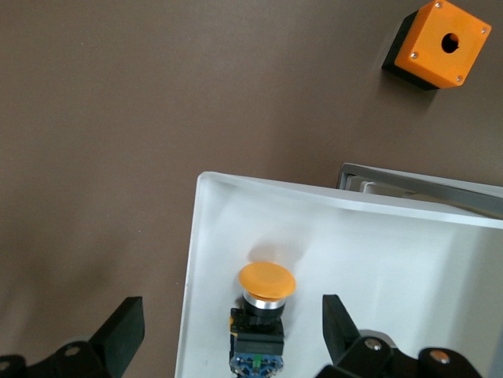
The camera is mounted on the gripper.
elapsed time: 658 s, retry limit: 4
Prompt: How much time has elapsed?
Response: 658 s

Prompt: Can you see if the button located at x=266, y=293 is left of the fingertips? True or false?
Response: False.

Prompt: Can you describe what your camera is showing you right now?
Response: I'm looking down at a brown surface with a white bin on it, and a push button with a round orange cap is inside the bin. An orange and black box with a hole in its face sits outside the bin, near the top right. My two black gripper fingers reach in from the bottom of the view.

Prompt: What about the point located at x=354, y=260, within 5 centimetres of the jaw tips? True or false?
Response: False.

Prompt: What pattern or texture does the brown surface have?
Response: Plain and mostly smooth

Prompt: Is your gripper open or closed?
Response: My gripper is open, with its two fingers spread wide apart.

